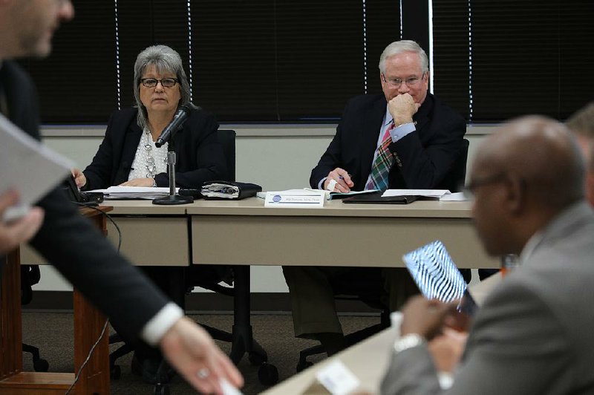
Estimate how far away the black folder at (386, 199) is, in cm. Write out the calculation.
Opposite edges: (348, 197), (420, 198)
Real size ≈ 29.7 cm
Size in pixels = √((420 - 348)² + (198 - 197)²) = 72 px
Focal length ≈ 1690 px
Distance = focal length · real size / size in pixels = 1690 · 29.7 / 72 = 697.1 cm
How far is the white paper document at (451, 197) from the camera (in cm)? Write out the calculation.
Opposite edges: (439, 198), (467, 198)
Real size ≈ 11.6 cm
Size in pixels = 467 - 439 = 28 px
Distance = focal length · real size / size in pixels = 1690 · 11.6 / 28 = 700.1 cm
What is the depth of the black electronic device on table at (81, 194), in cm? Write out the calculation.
Opposite edges: (62, 182), (98, 204)
Real size ≈ 16.5 cm
Size in pixels = √((98 - 62)² + (204 - 182)²) = 42 px
Distance = focal length · real size / size in pixels = 1690 · 16.5 / 42 = 663.9 cm
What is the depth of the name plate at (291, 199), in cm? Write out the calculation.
Opposite edges: (264, 198), (326, 198)
Real size ≈ 25.1 cm
Size in pixels = 326 - 264 = 62 px
Distance = focal length · real size / size in pixels = 1690 · 25.1 / 62 = 684.2 cm
